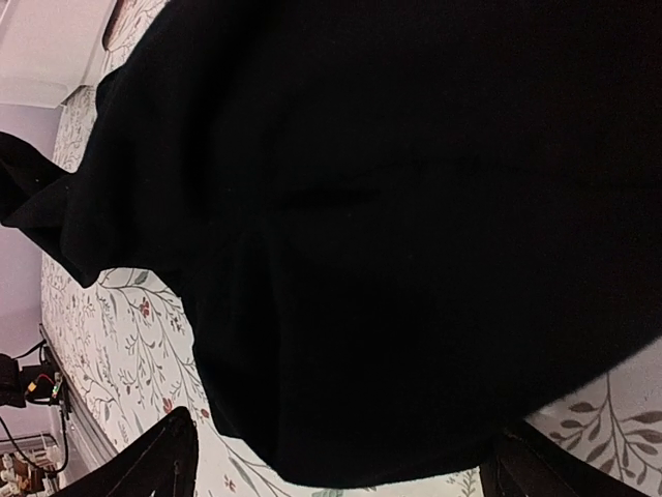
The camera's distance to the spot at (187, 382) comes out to one hundred eighty-nine millimetres.
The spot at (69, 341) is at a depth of three hundred eighty-eight millimetres.
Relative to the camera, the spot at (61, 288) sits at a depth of four hundred twenty millimetres.
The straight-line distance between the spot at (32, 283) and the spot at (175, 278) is seven hundred six millimetres.
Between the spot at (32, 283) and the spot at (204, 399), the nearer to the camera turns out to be the spot at (204, 399).
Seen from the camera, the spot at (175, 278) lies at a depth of one hundred eighty-three millimetres.
